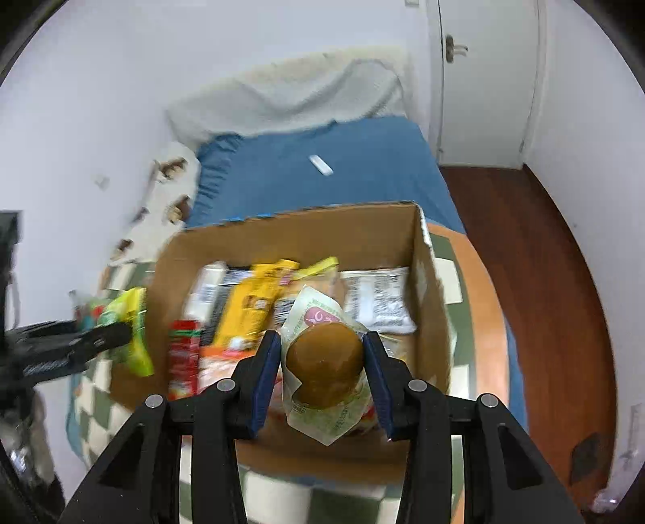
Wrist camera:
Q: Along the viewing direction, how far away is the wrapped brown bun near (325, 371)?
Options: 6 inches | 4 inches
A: 4 inches
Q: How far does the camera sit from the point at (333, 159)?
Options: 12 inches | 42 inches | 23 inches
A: 42 inches
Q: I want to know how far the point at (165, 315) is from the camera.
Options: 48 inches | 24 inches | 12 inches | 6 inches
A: 12 inches
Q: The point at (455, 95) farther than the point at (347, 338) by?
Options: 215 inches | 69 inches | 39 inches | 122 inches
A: 39 inches
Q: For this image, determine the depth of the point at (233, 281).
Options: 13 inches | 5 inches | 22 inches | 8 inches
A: 13 inches
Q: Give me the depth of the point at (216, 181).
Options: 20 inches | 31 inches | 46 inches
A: 46 inches
